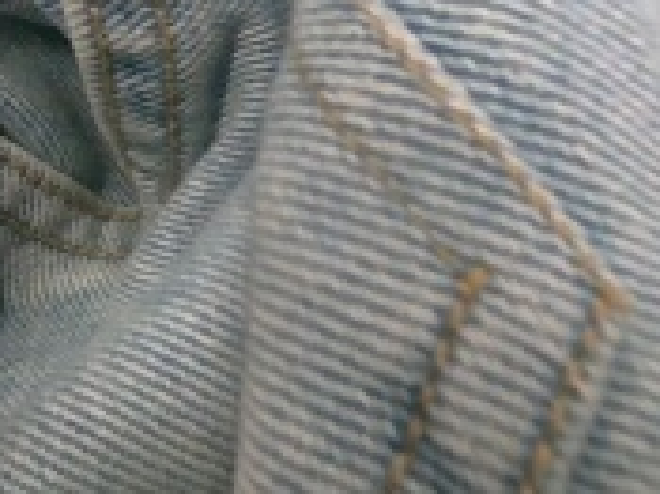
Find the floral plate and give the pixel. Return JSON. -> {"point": null}
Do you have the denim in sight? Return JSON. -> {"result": true}
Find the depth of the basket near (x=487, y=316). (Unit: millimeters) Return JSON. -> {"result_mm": null}
